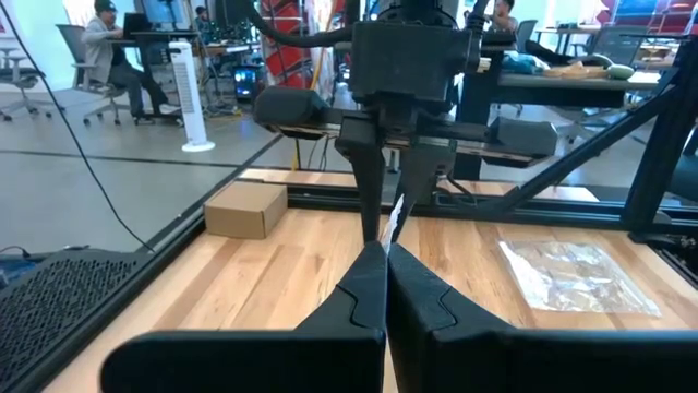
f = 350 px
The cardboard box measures 5.1 inches across.
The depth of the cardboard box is 22.2 inches.
